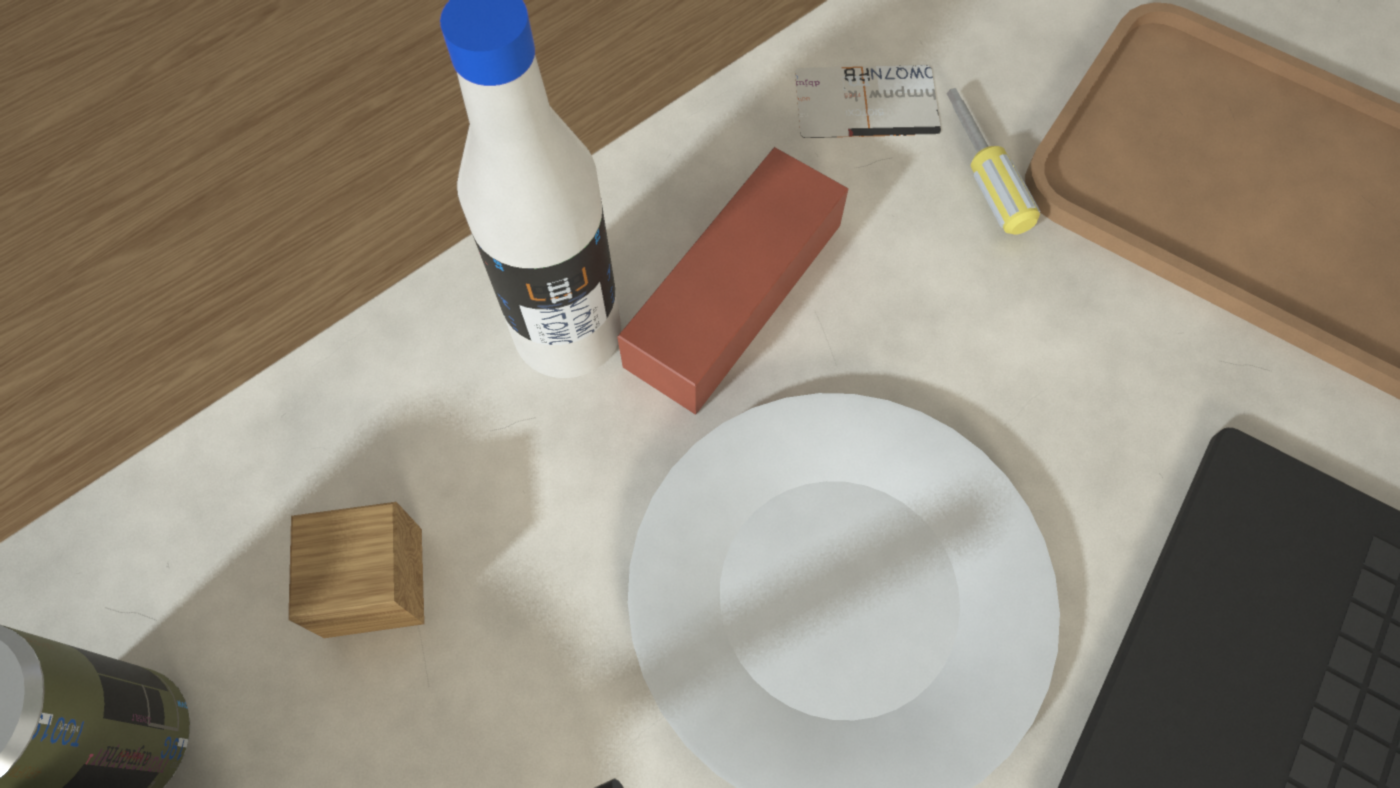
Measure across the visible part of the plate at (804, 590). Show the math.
Actual span ≈ 20.6 cm
Endpoints: (628, 590), (1056, 590)
Apparent span = 1056 − 628 = 428 px
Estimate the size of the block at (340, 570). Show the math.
Actual span ≈ 5.9 cm
Endpoints: (290, 572), (422, 567)
Apparent span = √((422 − 290)² + (572 − 567)²) = 132 px
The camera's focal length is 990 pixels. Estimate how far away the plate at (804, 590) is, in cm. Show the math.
Distance from the camera = focal length × actual span ÷ apparent span = 990 × 20.6 ÷ 428 = 47.6 cm
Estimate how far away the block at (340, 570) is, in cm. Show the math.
Distance from the camera = focal length × actual span ÷ apparent span = 990 × 5.9 ÷ 132 = 44.2 cm
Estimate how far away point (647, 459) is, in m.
0.522
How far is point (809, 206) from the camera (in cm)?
54.0
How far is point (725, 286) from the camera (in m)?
0.520
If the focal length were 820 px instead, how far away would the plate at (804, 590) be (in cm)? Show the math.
Distance from the camera = focal length × actual span ÷ apparent span = 820 × 20.6 ÷ 428 = 39.5 cm
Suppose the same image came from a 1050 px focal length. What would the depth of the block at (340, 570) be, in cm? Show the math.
Distance from the camera = focal length × actual span ÷ apparent span = 1050 × 5.9 ÷ 132 = 46.9 cm
